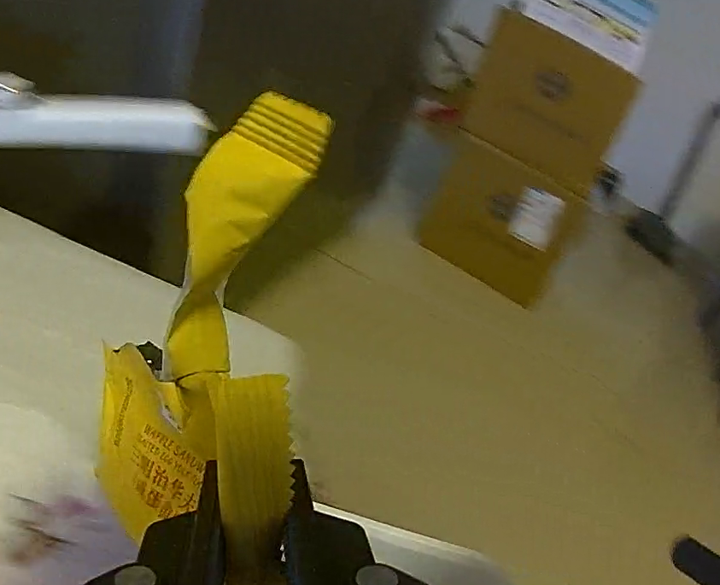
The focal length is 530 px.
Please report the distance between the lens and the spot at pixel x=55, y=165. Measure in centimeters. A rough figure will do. Approx. 51 centimeters
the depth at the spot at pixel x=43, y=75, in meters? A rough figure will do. Approx. 0.46 meters
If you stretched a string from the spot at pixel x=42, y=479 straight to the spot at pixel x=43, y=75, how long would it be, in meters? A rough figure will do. Approx. 0.45 meters
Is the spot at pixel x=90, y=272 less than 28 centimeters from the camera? Nope
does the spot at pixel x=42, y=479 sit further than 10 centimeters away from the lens Yep
